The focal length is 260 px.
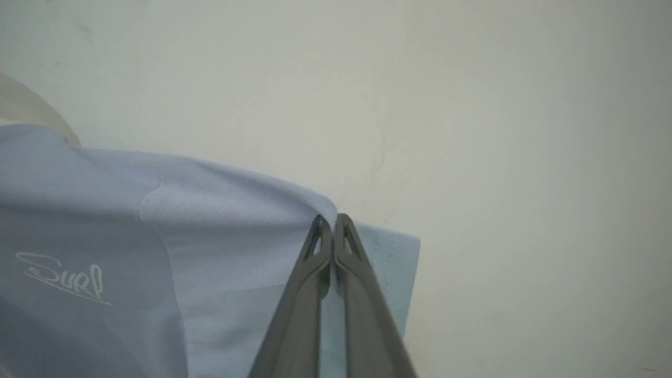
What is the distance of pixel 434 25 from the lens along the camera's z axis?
6.31 inches
